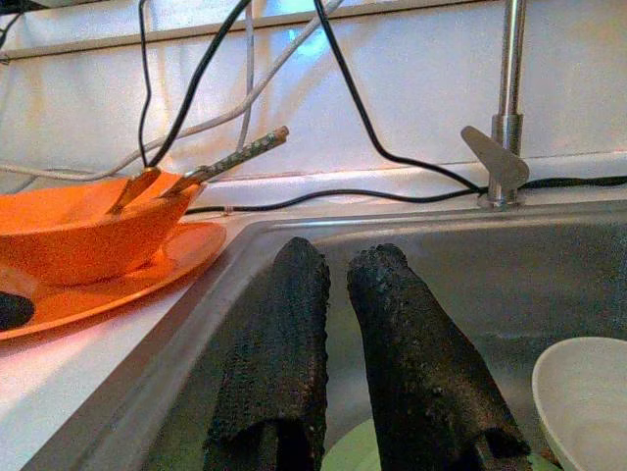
I'd like the distance from the camera to pixel <451, 322>. Tell me briefly.

Somewhere near 7 cm.

I'd like the distance from the camera to pixel <162, 250>. Tell me briefly.

Somewhere near 34 cm.

I'd like the distance from the camera to pixel <586, 424>. Tell me briefly.

Somewhere near 28 cm.

I'd like the distance from the camera to pixel <275, 311>. Tell me briefly.

Somewhere near 7 cm.

I'd like the distance from the camera to pixel <188, 337>. Tell me briefly.

Somewhere near 22 cm.

I'd like the distance from the camera to pixel <447, 365>. Tell me briefly.

Somewhere near 6 cm.

In this picture, how far from the camera is pixel <141, 54>? Tell me briefly.

Maybe 41 cm.

What distance separates pixel <586, 424> from pixel <141, 54>? Tell me briefly.

51 cm

